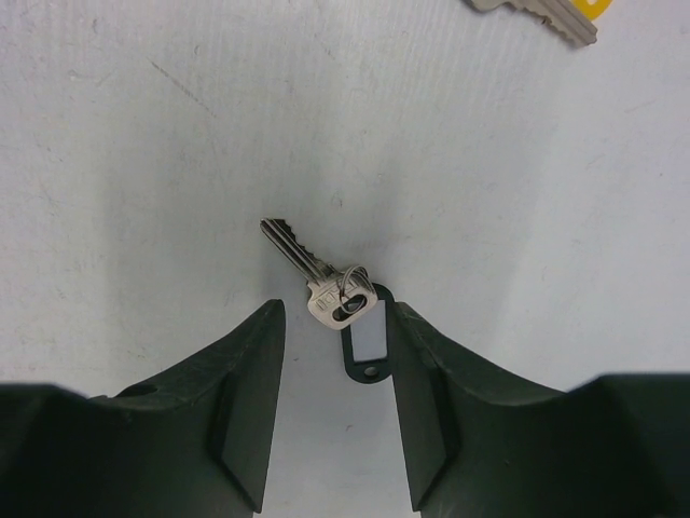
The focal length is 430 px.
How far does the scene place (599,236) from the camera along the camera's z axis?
6.79 inches

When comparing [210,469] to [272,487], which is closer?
[210,469]

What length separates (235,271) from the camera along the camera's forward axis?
15.1 cm

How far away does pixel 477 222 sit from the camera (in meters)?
0.159

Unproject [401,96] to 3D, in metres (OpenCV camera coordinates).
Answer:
(0.019, -0.051, 0.134)

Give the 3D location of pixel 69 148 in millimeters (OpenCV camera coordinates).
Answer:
(-80, -32, 123)

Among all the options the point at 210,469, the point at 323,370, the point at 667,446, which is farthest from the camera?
the point at 323,370

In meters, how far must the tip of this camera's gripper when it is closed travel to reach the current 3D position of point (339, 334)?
0.025

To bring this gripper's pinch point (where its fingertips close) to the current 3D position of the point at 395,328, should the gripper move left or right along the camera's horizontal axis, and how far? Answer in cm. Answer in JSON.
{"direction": "right", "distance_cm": 1.9}

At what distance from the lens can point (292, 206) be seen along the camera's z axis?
14.4cm

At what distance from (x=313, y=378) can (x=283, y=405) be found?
1.9 cm

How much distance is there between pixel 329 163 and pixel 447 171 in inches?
1.65

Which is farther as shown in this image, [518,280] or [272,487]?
[272,487]

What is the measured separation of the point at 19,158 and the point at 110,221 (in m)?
0.029

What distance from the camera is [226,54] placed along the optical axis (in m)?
0.120

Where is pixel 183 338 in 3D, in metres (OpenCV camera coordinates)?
(-0.060, 0.030, 0.160)

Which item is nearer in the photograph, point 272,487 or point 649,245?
point 649,245

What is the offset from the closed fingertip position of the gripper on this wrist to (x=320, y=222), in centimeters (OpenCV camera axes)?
(-0.5, -3.1, -0.1)

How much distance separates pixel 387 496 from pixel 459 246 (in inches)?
5.87

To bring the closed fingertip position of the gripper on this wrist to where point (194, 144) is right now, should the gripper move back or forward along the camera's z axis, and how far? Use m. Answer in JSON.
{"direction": "back", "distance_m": 0.020}

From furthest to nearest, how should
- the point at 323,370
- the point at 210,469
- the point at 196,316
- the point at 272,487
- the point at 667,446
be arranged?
the point at 272,487 → the point at 323,370 → the point at 196,316 → the point at 210,469 → the point at 667,446

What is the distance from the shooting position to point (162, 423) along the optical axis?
0.155 feet

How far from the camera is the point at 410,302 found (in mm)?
170

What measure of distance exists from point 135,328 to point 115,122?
7.3 centimetres

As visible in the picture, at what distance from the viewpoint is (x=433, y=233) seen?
158mm

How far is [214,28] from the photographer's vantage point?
0.116 m

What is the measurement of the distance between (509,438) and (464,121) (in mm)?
115
